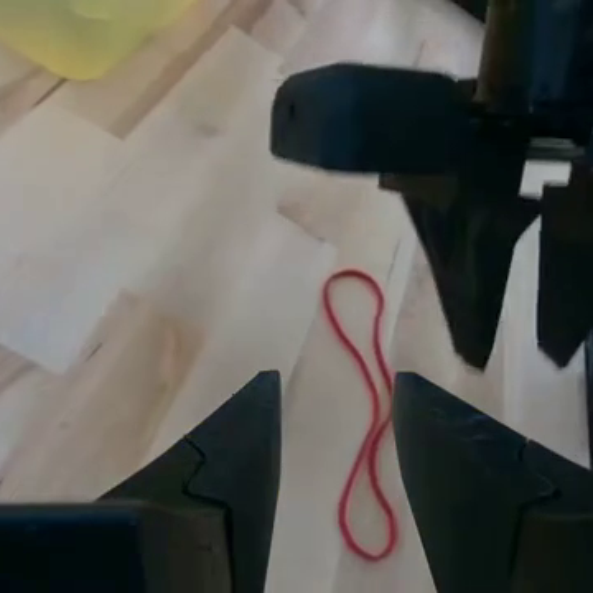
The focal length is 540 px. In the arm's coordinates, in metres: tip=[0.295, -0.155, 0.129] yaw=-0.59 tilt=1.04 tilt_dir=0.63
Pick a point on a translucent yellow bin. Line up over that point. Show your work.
Translucent yellow bin: pixel (76, 35)
Spot straight below the gripper: (154, 513)
Error right in the picture ~ -0.080 m
Error up in the picture ~ 0.208 m
Picture right, in the arm's axes = (cos(yaw), sin(yaw)) = (cos(-0.59), sin(-0.59)) = (0.831, -0.556)
Picture up, in the arm's axes = (-sin(yaw), cos(yaw)) = (0.556, 0.831)
Move = error right * picture right + error up * picture up = -0.080 * (0.831, -0.556) + 0.208 * (0.556, 0.831) = (0.049, 0.217) m
Target = tip + move = (0.295, -0.155) + (0.049, 0.217) = (0.344, 0.062) m
Length of the move = sqrt(0.049**2 + 0.217**2) = 0.222 m
Lined up already (within 0.02 m)? 0.222 >= 0.02, so no
